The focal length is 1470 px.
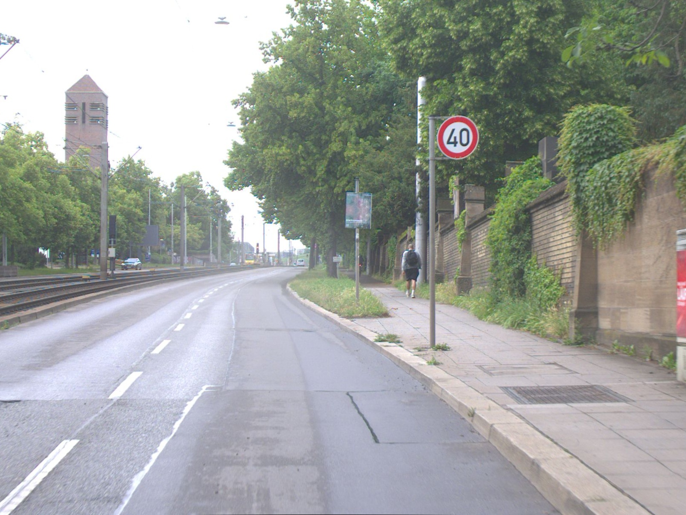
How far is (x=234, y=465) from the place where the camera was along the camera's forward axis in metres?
9.86

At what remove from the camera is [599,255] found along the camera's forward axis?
67.0 ft

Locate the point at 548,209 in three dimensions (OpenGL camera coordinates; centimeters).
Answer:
(371, 86, -2655)

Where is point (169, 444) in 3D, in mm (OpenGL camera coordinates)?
(-1278, -1369, -10835)

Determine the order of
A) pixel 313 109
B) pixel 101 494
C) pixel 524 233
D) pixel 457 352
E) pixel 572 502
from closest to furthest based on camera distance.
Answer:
pixel 572 502, pixel 101 494, pixel 457 352, pixel 524 233, pixel 313 109

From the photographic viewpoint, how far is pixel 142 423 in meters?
11.9

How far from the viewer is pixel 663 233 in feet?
56.2

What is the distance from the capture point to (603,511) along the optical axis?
7.48m

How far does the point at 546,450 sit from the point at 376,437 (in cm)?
189

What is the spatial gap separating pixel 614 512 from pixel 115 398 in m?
7.47

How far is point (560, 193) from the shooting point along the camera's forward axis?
79.6 feet

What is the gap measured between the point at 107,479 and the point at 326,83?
234 feet

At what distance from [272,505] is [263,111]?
71.5 metres

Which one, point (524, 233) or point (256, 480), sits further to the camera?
point (524, 233)

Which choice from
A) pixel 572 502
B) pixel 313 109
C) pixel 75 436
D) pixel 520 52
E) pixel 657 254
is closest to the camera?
pixel 572 502

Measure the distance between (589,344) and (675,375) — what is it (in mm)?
5002

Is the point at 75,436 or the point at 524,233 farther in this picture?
the point at 524,233

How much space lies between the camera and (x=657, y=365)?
16.3m

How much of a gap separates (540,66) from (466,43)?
240 centimetres

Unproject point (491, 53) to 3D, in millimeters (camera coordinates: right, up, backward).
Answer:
(4219, 5751, -41764)

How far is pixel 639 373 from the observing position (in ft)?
49.5

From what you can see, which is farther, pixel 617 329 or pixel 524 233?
pixel 524 233

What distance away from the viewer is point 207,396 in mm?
14144
